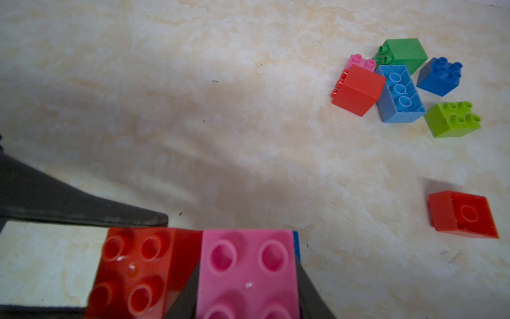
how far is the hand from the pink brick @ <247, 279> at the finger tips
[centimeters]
The straight-line distance between the gripper tips and the pink brick @ <247, 279> is 4 centimeters.
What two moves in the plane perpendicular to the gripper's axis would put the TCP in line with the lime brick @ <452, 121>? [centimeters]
Aligning the claw with the lime brick @ <452, 121> in the tool frame takes 21 centimeters right and 3 centimeters up.
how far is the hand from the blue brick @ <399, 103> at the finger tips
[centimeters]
The straight-line distance between the gripper tips and the blue brick @ <399, 103> is 22 centimeters.
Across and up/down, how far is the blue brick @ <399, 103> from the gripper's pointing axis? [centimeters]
To center the blue brick @ <399, 103> on the tool axis, the gripper moves 16 centimeters right and 5 centimeters up.
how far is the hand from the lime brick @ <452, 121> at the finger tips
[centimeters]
The straight-line distance between the gripper tips and the lime brick @ <452, 121> is 25 centimeters.
